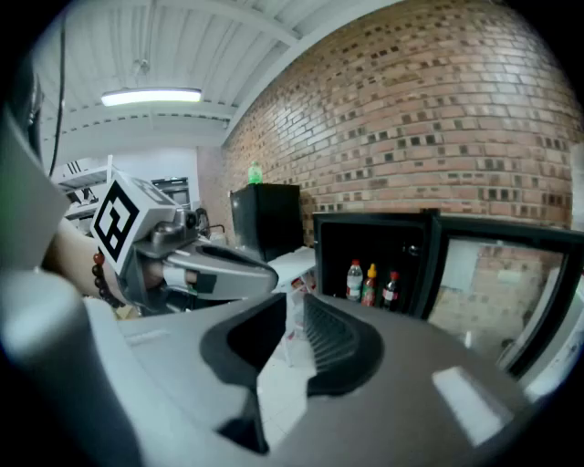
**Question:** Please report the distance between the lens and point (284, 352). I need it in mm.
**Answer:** around 736 millimetres

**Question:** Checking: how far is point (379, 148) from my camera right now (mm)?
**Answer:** around 574 millimetres

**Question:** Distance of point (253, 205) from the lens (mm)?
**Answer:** around 765 millimetres

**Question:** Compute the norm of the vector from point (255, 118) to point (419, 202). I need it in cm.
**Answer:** around 178.6 centimetres

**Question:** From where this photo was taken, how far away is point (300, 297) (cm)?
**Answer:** around 88.8 centimetres

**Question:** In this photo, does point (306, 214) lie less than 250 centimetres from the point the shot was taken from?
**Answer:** yes

